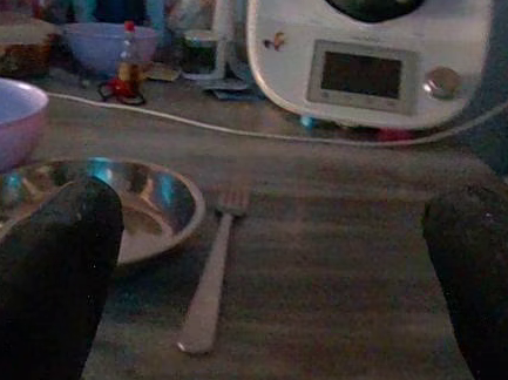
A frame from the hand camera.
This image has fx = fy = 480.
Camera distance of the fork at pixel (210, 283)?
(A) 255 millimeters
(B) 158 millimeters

(A)

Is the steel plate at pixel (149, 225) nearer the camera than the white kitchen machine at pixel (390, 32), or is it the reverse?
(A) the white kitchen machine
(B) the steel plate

(B)

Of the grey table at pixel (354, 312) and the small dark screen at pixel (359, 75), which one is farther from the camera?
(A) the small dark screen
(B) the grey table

(A)

